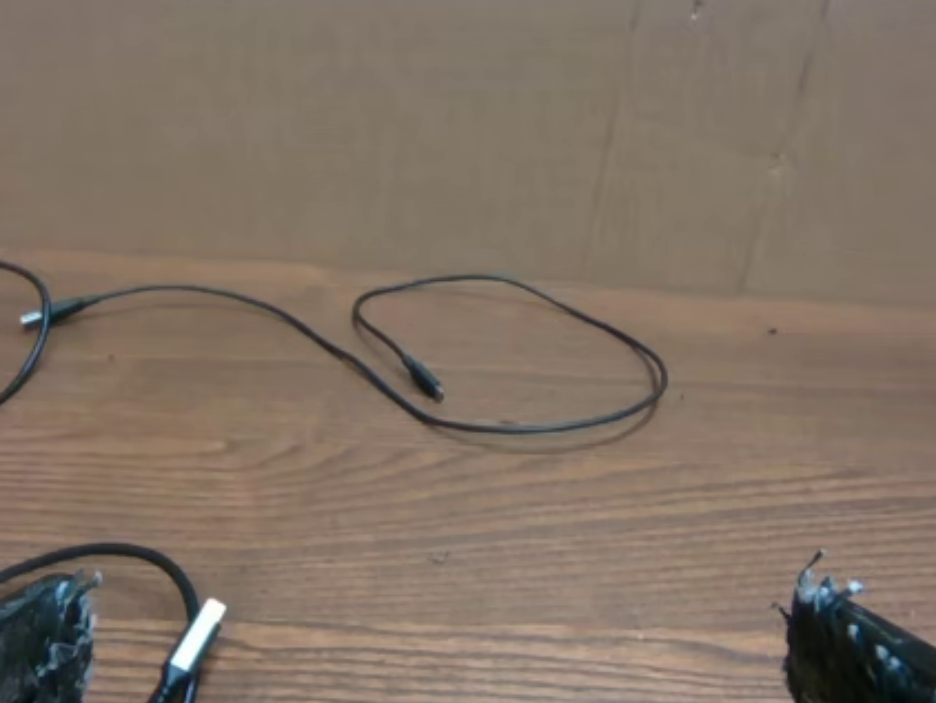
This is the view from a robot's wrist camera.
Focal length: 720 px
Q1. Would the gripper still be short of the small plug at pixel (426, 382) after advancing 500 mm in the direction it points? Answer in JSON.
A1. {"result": false}

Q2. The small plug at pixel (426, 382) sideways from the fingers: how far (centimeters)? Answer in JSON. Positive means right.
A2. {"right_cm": -1.5}

